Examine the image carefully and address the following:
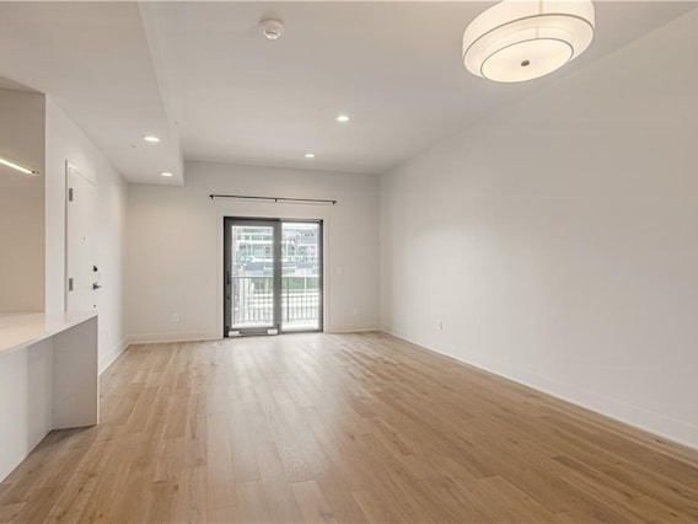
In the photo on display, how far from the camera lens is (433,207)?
221 inches

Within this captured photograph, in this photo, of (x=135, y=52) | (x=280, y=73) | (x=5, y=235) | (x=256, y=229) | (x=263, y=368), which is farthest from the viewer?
(x=256, y=229)

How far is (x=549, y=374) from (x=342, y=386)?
1.93 m

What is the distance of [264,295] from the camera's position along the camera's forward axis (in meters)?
6.85

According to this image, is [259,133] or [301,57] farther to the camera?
[259,133]

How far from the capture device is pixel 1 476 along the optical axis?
2210 mm

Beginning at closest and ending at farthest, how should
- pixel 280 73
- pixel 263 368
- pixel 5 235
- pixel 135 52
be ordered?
pixel 135 52
pixel 5 235
pixel 280 73
pixel 263 368

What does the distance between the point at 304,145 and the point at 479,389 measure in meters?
3.80

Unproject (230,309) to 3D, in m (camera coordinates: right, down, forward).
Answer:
(-1.97, 0.79, 6.68)

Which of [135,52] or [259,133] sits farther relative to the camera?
[259,133]

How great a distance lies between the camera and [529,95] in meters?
3.88

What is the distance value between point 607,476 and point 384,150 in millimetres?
4642

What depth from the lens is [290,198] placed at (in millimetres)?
6821

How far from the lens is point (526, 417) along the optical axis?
3.08 m

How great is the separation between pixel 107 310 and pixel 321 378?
2858mm

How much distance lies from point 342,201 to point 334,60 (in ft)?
12.9

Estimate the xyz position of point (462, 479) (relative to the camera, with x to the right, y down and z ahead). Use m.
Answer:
(0.62, 1.19, 2.19)

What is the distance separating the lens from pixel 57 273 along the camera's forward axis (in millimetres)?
3234

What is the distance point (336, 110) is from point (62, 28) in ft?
8.24

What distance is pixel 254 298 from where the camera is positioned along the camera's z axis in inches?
269

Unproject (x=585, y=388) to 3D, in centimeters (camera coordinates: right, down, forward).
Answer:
(197, 105, 331)

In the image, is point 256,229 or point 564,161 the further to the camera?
point 256,229

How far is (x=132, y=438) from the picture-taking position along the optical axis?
2745 mm
